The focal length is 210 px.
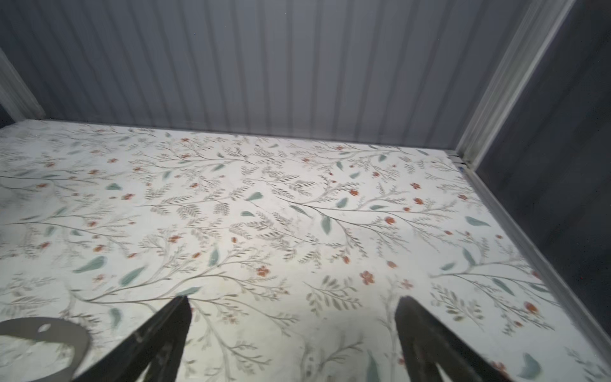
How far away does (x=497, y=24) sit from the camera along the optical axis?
0.38m

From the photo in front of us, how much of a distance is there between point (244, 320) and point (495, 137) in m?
0.57

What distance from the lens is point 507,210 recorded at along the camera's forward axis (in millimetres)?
400

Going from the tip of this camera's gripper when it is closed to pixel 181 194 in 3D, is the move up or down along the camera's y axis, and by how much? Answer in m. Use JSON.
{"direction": "up", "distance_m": 0.037}

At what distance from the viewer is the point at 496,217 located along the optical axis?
33.7 cm

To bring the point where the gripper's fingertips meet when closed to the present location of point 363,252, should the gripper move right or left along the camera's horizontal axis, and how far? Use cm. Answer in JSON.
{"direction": "right", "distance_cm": 9.4}

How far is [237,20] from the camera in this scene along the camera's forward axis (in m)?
0.43

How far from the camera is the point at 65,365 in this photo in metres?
0.20

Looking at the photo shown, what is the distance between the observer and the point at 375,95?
0.48 meters

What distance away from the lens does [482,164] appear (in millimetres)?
476

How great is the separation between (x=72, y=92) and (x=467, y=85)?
38.62 inches

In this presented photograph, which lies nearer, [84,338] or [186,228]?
[84,338]

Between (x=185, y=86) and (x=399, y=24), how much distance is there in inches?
19.25

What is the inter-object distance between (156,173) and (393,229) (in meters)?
0.43

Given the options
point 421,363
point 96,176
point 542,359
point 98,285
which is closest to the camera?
point 421,363

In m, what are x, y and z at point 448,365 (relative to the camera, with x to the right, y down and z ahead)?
(0.049, 0.054, 0.068)

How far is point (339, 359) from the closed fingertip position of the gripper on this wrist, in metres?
0.15

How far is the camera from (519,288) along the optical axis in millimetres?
252

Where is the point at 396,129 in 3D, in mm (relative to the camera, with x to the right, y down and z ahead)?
(245, -128, 513)

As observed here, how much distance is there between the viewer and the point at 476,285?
0.835 feet

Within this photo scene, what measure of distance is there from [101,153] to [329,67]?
528mm

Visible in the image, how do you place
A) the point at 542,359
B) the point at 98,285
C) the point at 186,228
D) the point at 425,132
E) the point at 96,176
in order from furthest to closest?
the point at 425,132 > the point at 96,176 > the point at 186,228 > the point at 98,285 > the point at 542,359

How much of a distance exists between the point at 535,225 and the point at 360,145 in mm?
319

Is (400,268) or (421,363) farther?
(400,268)

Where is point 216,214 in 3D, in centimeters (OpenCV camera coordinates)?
(-12.3, 4.2, 33.8)

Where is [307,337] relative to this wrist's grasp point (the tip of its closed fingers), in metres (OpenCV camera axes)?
(0.014, 0.092, 0.121)

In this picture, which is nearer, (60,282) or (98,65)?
(60,282)
